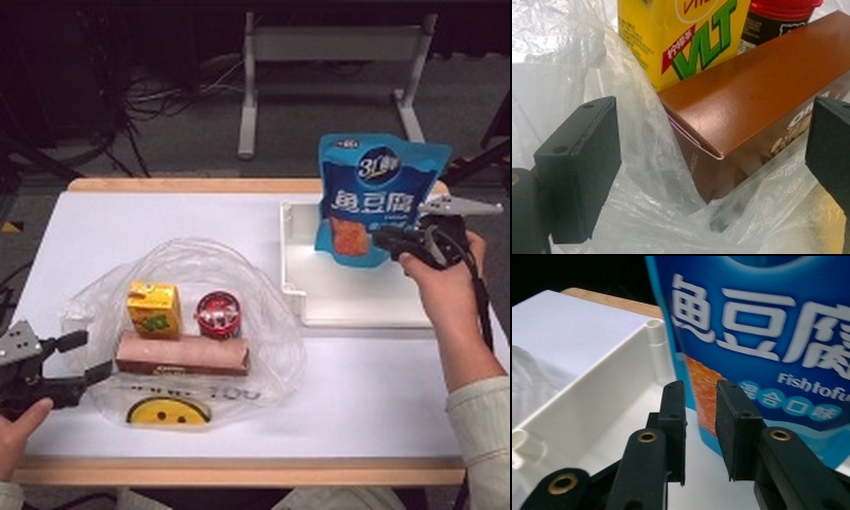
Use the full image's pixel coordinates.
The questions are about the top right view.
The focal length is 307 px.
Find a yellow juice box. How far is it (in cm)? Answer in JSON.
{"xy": [683, 13], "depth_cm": 14.6}
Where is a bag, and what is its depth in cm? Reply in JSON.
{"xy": [844, 250], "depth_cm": 15.1}
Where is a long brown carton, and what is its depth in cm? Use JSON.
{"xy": [774, 90], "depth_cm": 16.2}
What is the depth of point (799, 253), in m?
0.152
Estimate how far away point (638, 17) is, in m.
0.152
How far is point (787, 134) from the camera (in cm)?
17.0
